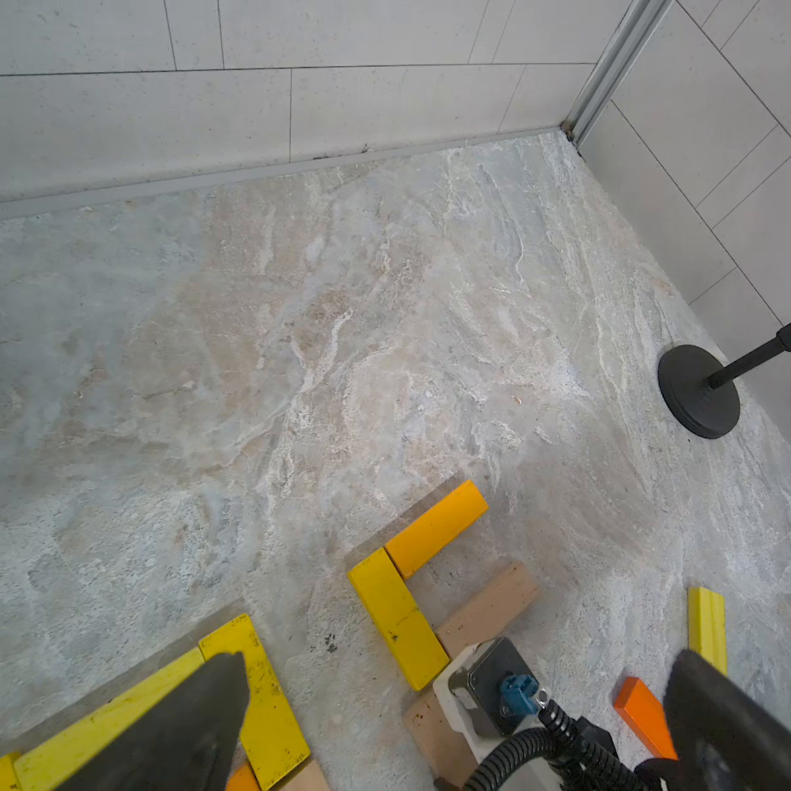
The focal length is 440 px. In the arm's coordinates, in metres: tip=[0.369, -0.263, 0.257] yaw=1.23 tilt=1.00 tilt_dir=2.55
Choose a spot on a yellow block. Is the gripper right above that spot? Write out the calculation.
Yellow block: pixel (375, 578)
Spot straight below the gripper: (325, 663)
Gap right in the picture ≈ 0.026 m
Gap up in the picture ≈ 0.050 m
Picture right, in the arm's axes = (cos(yaw), sin(yaw)) = (cos(1.23), sin(1.23)) = (0.334, 0.942)
Picture up, in the arm's axes = (-sin(yaw), cos(yaw)) = (-0.942, 0.334)
Move = gap right × picture right + gap up × picture up = 0.026 × (0.334, 0.942) + 0.050 × (-0.942, 0.334) = (-0.038, 0.041) m
Target = tip + move = (0.369, -0.263) + (-0.038, 0.041) = (0.331, -0.222) m
Length of the move = √((-0.038)² + 0.041²) = 0.056 m
Lined up (within 0.02 m)? 0.056 ≥ 0.02, so no
